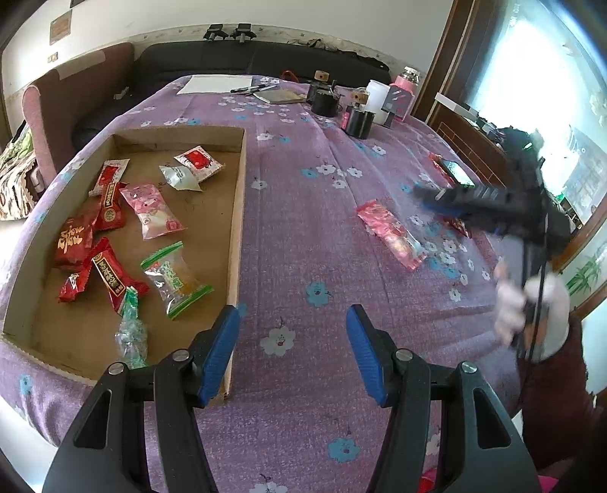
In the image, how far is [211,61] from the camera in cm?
106.4

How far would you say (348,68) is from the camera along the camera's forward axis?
120.4 centimetres

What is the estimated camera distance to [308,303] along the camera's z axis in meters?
0.186

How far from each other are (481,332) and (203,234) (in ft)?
1.064

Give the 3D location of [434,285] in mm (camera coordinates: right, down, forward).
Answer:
(159, 41, 225)

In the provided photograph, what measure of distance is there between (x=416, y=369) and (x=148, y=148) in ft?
1.200

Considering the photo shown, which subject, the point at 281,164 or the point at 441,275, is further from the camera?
the point at 281,164

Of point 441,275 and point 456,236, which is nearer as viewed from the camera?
point 441,275

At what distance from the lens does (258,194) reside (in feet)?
0.836

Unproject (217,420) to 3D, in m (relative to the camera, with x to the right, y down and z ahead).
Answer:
(-0.048, 0.109, 0.114)

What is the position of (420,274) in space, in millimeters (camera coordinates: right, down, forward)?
(142, 28, 231)

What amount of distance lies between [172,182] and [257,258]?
0.411 ft

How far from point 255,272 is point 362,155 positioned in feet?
0.958

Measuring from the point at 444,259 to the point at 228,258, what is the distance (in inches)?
10.05

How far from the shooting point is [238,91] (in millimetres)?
463

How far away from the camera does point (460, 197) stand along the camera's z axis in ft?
0.494

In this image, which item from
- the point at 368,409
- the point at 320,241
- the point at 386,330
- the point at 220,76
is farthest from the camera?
the point at 220,76

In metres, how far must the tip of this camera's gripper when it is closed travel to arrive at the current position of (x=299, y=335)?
0.048

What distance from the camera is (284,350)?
0.158m

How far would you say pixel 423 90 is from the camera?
1241mm

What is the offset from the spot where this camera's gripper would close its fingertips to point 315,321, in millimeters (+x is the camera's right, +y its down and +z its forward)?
(19, 22, 47)

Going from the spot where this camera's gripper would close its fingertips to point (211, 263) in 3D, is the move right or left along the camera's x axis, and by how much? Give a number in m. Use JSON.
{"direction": "left", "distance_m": 0.067}

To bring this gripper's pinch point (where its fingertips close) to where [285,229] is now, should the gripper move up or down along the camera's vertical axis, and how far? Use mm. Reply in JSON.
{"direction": "up", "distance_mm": 54}

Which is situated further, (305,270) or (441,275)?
(441,275)

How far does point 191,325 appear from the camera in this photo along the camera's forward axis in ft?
0.499

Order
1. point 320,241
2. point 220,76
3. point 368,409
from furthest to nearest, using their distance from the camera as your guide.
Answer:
point 220,76 > point 320,241 > point 368,409

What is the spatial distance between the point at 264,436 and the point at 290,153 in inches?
13.18
